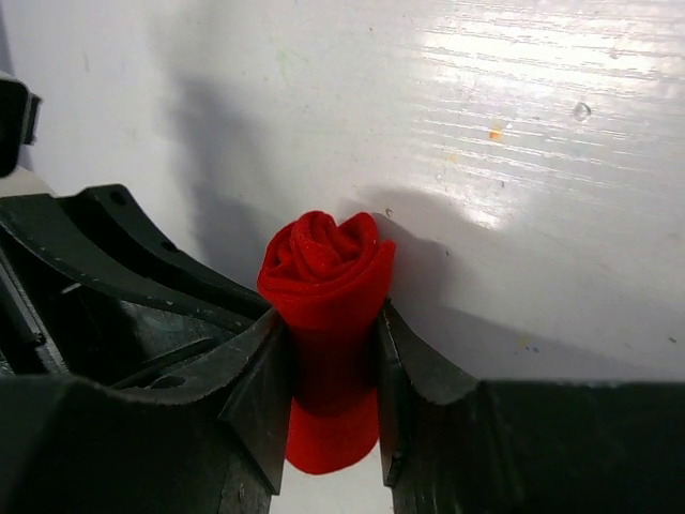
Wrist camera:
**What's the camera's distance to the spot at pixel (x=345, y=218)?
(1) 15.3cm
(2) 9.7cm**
(1)

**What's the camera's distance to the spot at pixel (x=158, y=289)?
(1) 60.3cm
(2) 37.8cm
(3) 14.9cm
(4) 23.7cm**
(3)

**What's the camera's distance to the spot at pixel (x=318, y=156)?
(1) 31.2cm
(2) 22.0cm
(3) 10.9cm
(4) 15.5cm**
(4)

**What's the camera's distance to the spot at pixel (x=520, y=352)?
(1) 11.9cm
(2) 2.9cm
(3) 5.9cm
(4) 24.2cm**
(1)

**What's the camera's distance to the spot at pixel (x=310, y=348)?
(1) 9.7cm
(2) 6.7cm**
(1)

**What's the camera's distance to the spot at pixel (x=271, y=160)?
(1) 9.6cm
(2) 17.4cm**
(2)

